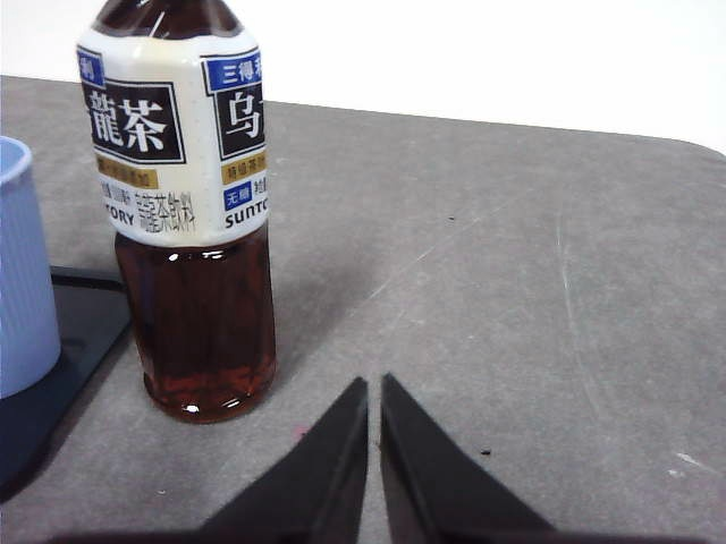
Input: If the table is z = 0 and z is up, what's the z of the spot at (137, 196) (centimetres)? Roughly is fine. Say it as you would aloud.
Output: Twelve centimetres
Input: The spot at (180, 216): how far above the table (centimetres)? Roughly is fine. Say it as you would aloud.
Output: Eleven centimetres
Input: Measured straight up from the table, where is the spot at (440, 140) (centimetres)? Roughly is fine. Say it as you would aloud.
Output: Zero centimetres
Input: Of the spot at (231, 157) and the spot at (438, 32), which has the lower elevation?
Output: The spot at (438, 32)
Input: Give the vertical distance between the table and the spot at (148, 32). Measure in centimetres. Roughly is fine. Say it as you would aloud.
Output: Seventeen centimetres
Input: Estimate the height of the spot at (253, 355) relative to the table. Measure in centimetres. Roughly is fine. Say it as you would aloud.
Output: Three centimetres
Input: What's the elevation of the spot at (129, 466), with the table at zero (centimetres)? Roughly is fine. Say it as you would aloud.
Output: Zero centimetres
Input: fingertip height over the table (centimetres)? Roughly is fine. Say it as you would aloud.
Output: Eleven centimetres
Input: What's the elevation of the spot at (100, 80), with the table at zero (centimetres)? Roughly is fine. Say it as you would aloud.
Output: Sixteen centimetres
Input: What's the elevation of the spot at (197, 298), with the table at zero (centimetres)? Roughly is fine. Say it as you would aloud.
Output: Seven centimetres
